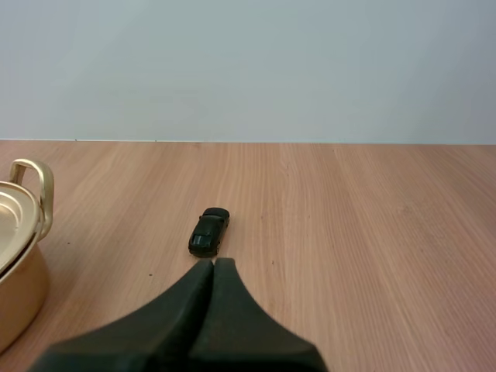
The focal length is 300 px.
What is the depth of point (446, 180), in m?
0.39
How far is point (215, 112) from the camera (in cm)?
46.0
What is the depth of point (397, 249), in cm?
29.2
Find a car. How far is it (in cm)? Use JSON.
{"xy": [208, 231], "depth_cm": 28.9}
